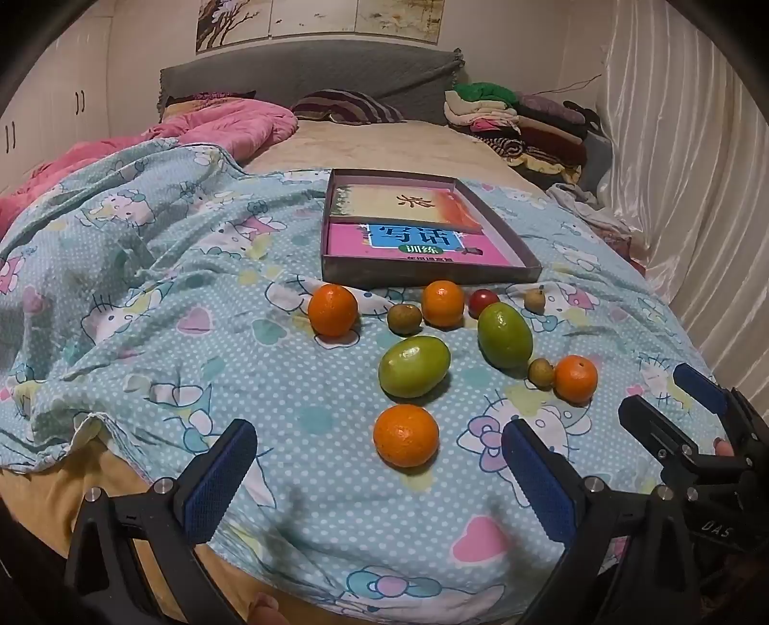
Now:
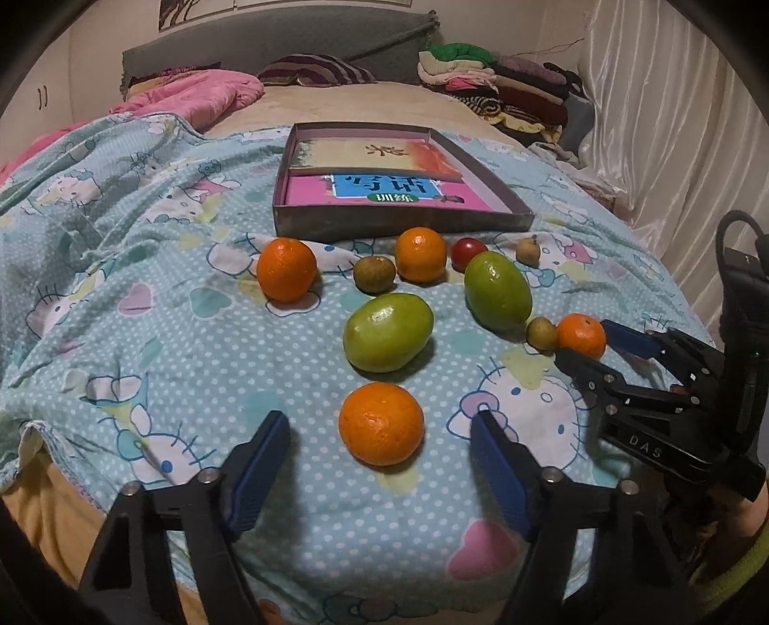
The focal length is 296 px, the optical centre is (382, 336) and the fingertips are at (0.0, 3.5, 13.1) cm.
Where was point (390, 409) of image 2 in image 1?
[414, 423]
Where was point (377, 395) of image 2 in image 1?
[405, 413]
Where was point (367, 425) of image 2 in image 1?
[397, 434]
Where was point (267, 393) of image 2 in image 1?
[318, 408]
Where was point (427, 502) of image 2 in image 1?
[439, 498]
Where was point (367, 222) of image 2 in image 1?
[399, 273]
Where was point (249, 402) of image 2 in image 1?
[304, 413]
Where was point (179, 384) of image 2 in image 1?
[242, 396]
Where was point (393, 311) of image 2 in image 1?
[419, 350]
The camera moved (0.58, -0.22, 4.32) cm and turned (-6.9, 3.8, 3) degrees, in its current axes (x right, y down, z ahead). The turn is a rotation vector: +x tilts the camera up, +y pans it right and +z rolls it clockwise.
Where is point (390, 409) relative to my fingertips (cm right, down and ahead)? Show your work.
Match in image 1: (414, 423)
Lens distortion: too large to triangulate
Depth ≈ 12.0 cm
Right of the camera = (x − centre x) × depth ÷ focal length = (390 − 382) × 12.0 ÷ 296 = 0.3 cm
Down from the camera = (y − centre y) × depth ÷ focal length = (409 − 336) × 12.0 ÷ 296 = 3.0 cm
Offset = (right, down, depth) − fingertips = (0.3, 3.0, 12.0) − (0.0, 3.5, 13.1) = (0.3, -0.5, -1.1) cm
Between the fingers? yes
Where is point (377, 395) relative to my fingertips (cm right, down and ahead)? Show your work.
Match in image 1: (405, 413)
Lens distortion: small
Corrected for the turn = (405, 413) rotated by (6.9, -3.8, -3) degrees = (388, 375)
Shift in y = 375 − 395 = -20 px
Pixels from centre = 375 − 336 = 39 px
Depth = (focal length × move down − pixels from centre × move ahead) ÷ shift = (296 × (-0.22) − 39 × 4.32) ÷ (-20) = (-65.12 − 168.48) ÷ (-20) = -233.6 ÷ (-20) = 11.7 cm
Right of the camera = (x − centre x) × depth ÷ focal length = (377 − 382) × 11.7 ÷ 296 = -0.2 cm
Down from the camera = (y − centre y) × depth ÷ focal length = (395 − 336) × 11.7 ÷ 296 = 2.3 cm
Offset = (right, down, depth) − fingertips = (-0.2, 2.3, 11.7) − (0.0, 3.5, 13.1) = (-0.2, -1.2, -1.4) cm
Between the fingers? maybe
